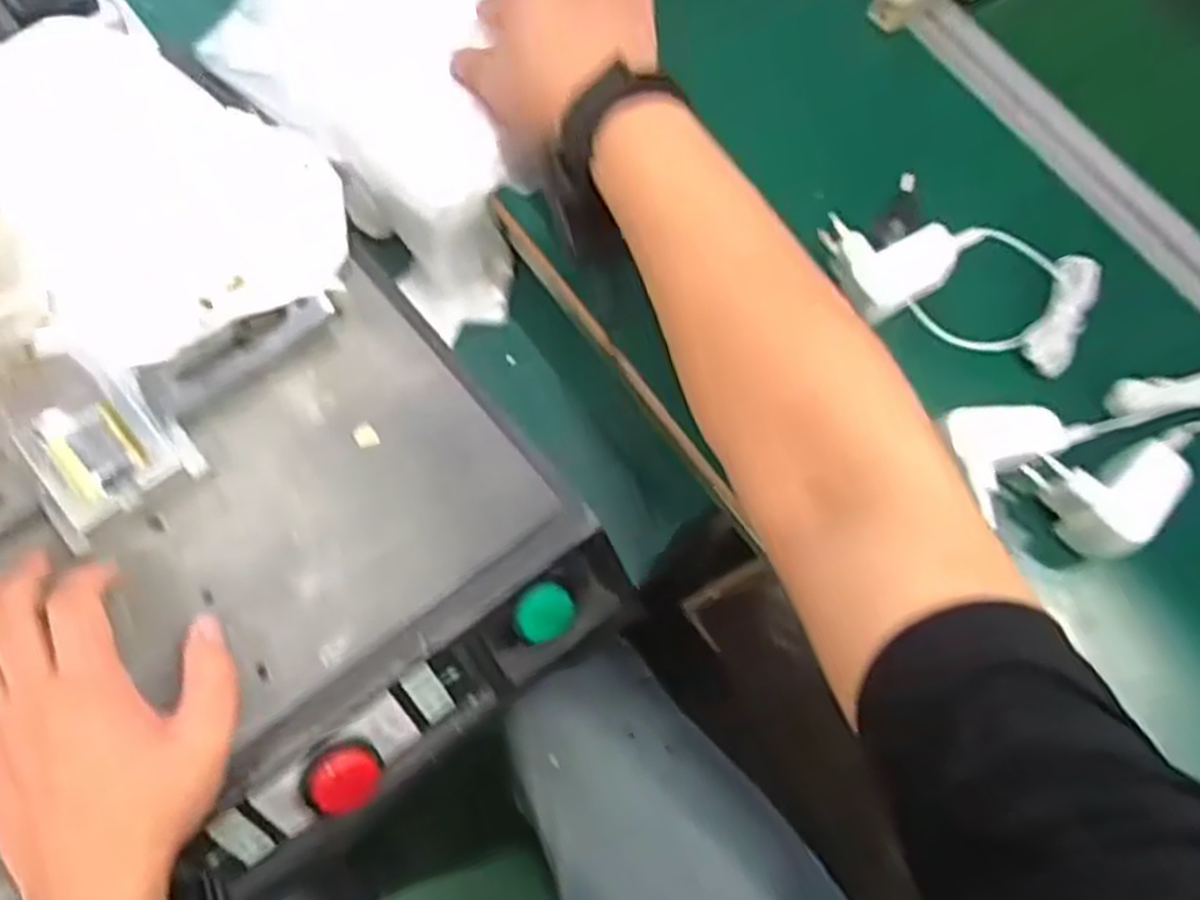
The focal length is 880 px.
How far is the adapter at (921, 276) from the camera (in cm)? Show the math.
Edges: (820, 239), (1085, 324)
Real size ≈ 15.9 cm
Size in pixels = √((1085 - 820)² + (324 - 239)²) = 278 px
Distance = focal length · real size / size in pixels = 880 · 15.9 / 278 = 50.3 cm
